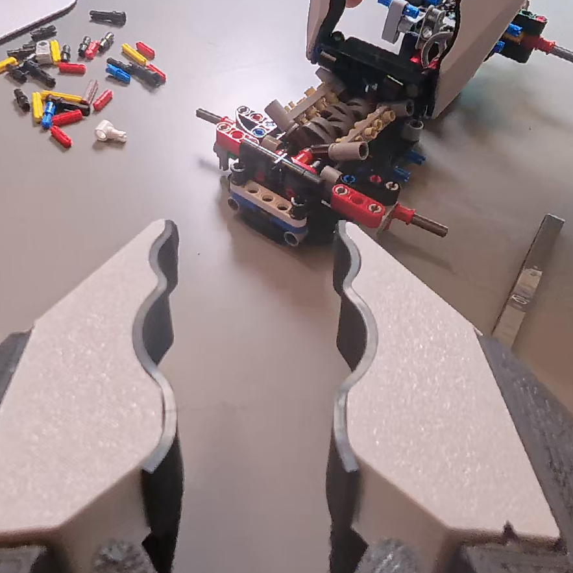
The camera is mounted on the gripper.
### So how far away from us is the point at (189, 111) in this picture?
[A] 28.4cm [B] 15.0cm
[A]

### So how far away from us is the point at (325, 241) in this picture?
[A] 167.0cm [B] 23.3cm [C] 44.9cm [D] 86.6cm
[B]

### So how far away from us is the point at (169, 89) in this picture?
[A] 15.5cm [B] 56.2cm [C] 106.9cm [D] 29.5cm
[D]

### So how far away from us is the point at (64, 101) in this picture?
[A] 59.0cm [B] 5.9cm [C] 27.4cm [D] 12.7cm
[C]

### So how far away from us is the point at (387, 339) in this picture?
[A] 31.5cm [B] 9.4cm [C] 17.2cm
[B]

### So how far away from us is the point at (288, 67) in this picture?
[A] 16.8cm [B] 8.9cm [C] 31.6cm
[C]

